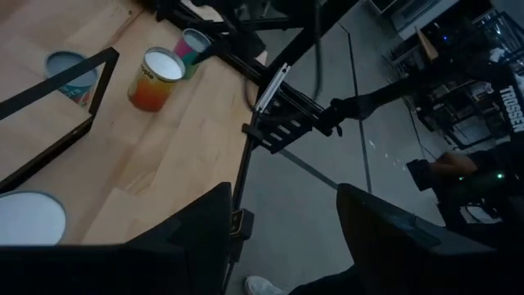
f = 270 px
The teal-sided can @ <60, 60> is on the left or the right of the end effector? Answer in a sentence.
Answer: The teal-sided can @ <60, 60> lies to the gripper's left.
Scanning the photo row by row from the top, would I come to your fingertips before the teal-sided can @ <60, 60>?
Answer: No.
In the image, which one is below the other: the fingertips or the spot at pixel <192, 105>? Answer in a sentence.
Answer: The fingertips appear below the spot at pixel <192, 105> in the image.
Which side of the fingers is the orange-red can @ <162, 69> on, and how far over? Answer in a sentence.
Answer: The left-right offset of the orange-red can @ <162, 69> with respect to the end effector is 17.9 centimetres left.
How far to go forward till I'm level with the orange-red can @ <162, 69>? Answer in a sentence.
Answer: To be level with the orange-red can @ <162, 69>, the gripper must still advance 36.0 centimetres.
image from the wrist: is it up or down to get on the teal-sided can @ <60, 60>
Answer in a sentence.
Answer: For the fingers to point right at the teal-sided can @ <60, 60>, the wrist-cam view says move up.
